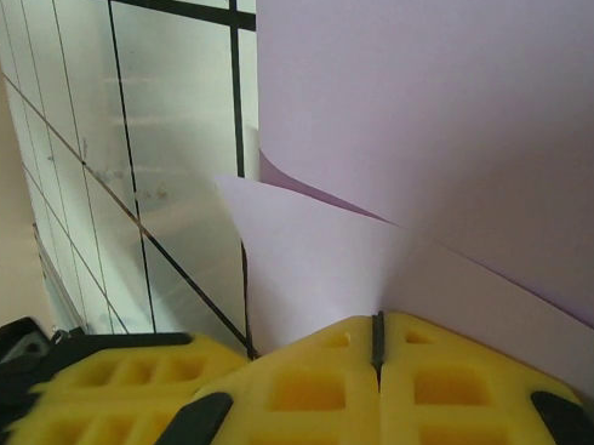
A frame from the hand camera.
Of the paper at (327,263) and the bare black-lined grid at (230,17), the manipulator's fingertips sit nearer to the paper.
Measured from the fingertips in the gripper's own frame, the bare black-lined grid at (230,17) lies 3.6 cm left, 5.3 cm up and 5.2 cm forward.
